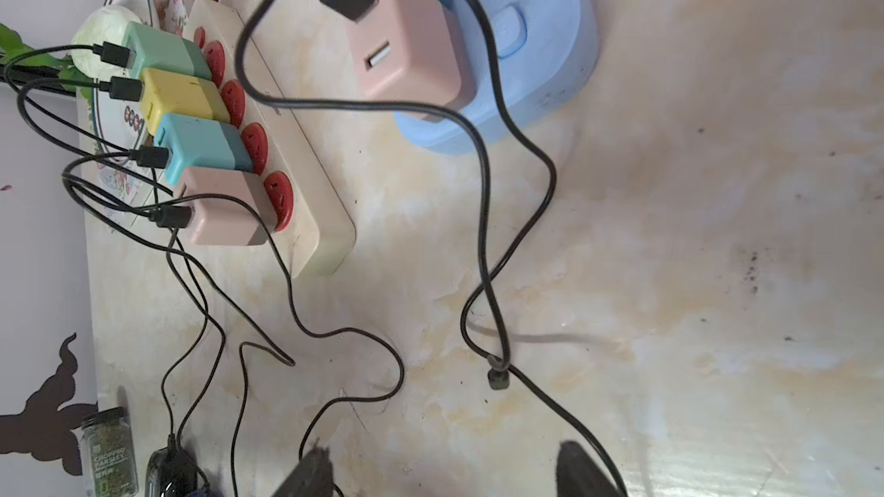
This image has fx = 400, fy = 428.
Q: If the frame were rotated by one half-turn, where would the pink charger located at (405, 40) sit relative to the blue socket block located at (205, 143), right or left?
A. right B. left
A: B
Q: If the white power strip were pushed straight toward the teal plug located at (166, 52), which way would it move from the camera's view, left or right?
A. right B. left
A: B
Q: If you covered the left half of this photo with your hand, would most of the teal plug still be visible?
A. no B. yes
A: A
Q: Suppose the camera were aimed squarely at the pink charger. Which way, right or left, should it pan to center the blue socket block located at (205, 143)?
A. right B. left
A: B
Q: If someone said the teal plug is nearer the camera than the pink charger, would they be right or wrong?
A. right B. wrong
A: B
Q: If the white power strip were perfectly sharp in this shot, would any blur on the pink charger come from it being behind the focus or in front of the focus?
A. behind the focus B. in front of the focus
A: B
